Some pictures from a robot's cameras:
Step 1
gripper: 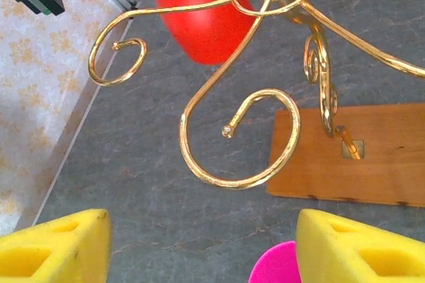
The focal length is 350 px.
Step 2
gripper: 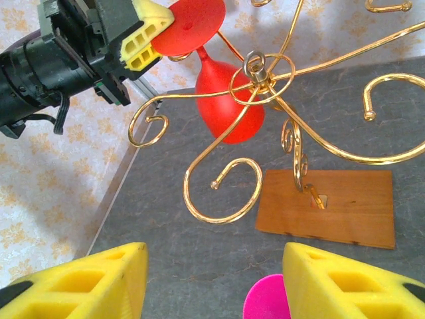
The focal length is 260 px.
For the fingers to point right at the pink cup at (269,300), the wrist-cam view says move down.
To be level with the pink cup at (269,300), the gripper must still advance 0.129m.
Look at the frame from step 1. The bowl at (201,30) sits 0.224m from the gripper's fingertips.
